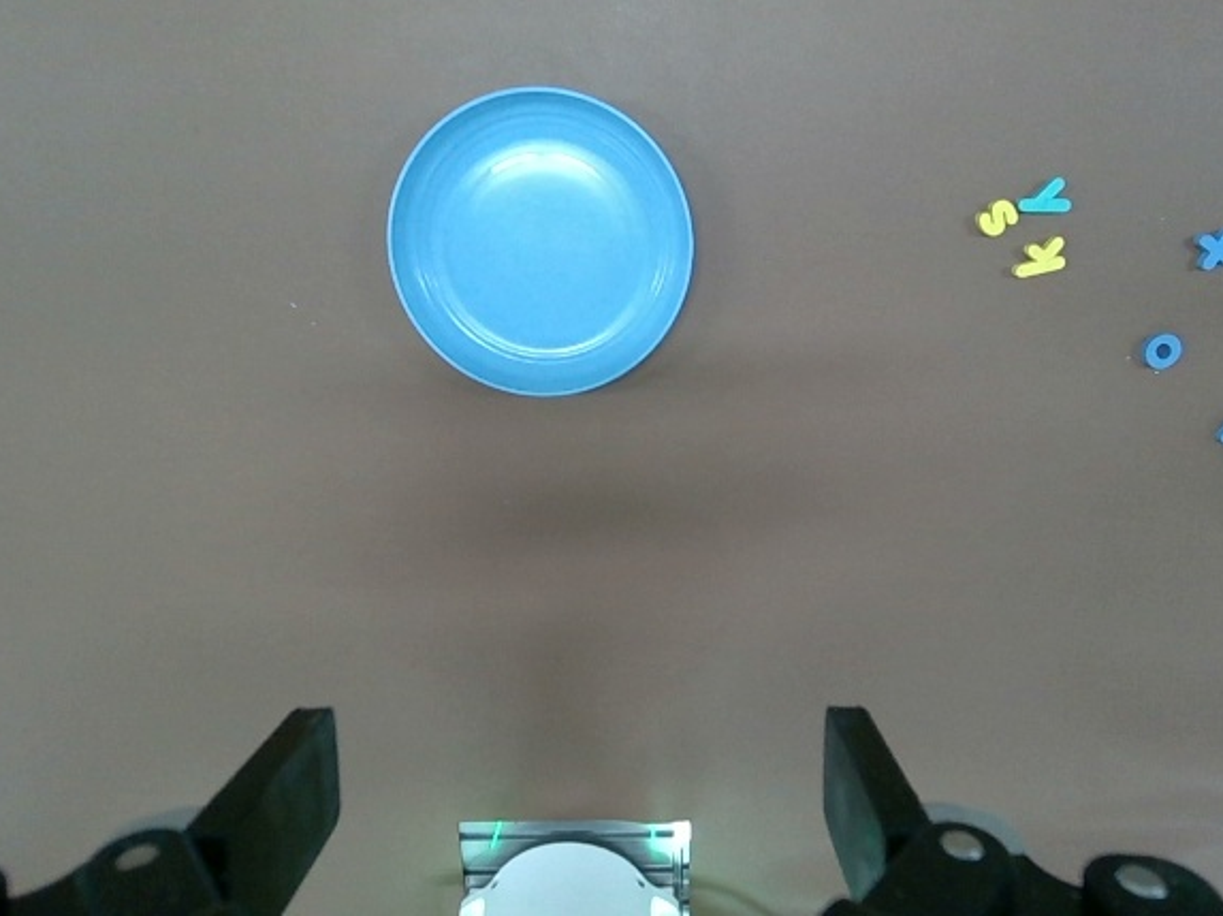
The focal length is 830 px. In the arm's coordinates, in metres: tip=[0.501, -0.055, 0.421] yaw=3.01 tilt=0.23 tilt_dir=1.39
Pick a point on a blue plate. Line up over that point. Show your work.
Blue plate: pixel (536, 220)
Where the gripper would land: (625, 313)
Offset right in the image ≈ -0.057 m
Offset up in the image ≈ 0.062 m
Image right, in the arm's axes = (cos(yaw), sin(yaw)) = (cos(3.01), sin(3.01)) = (-0.991, 0.131)
Image up, in the arm's axes = (-sin(yaw), cos(yaw)) = (-0.131, -0.991)
Move = offset right × image right + offset up × image up = -0.057 × (-0.991, 0.131) + 0.062 × (-0.131, -0.991) = (0.048, -0.069) m
New position = tip + move = (0.501, -0.055) + (0.048, -0.069) = (0.549, -0.124) m
Length of the move = √(0.048² + (-0.069)²) = 0.084 m
Lined up already (within 0.02 m)? 0.084 ≥ 0.02, so no
